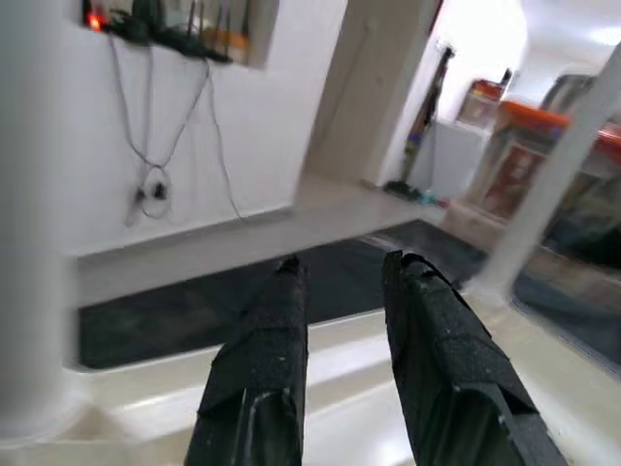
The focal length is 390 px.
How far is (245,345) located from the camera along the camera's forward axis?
0.219 ft

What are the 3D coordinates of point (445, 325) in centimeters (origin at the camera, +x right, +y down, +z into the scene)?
(2.3, 1.7, 6.8)

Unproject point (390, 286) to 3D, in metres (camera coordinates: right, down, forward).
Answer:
(0.018, 0.014, 0.093)

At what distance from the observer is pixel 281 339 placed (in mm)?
68

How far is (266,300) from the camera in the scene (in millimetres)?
77

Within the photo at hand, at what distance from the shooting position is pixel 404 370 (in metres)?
0.078

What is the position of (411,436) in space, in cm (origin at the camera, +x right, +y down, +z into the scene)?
(1.8, 3.9, 7.4)

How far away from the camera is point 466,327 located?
68 mm

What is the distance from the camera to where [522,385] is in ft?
0.204

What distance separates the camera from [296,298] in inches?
3.09

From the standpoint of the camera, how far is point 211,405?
60 millimetres

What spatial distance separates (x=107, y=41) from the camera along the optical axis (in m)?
1.019
